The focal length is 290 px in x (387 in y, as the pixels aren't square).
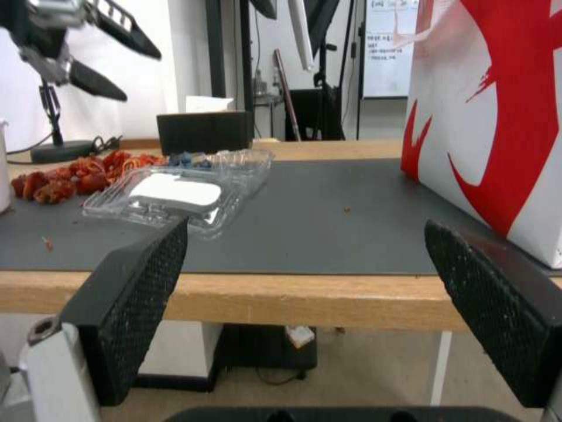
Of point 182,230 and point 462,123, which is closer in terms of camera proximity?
point 182,230

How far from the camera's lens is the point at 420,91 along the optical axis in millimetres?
403

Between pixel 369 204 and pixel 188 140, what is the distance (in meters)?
0.513

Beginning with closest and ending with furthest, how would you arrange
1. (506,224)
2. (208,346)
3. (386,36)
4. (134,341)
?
(134,341) < (506,224) < (208,346) < (386,36)

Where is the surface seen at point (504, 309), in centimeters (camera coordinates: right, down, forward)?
(6.1, 1.9, 7.7)

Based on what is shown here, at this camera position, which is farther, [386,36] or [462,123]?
[386,36]

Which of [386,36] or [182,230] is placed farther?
[386,36]

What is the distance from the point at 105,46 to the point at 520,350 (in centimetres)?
103.1

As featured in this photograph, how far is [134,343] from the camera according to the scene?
0.257 ft

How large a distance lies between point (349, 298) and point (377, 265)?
46 mm

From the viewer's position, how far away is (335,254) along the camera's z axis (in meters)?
0.270

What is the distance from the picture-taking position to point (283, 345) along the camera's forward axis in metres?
1.245

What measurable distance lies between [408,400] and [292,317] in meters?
1.098

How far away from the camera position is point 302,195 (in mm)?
418

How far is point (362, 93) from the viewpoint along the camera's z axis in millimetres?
2457

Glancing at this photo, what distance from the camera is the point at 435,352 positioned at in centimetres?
91.7

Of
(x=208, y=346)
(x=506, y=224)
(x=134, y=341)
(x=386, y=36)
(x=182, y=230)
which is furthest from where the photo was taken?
(x=386, y=36)

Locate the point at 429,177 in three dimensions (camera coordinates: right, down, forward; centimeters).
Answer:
(20.9, -4.0, 40.2)

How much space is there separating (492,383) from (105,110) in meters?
1.614

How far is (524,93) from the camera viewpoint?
9.51 inches

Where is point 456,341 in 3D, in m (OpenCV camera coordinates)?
(0.813, 0.439, 1.321)

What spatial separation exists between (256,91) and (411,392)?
152.4 cm

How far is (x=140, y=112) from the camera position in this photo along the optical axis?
856mm
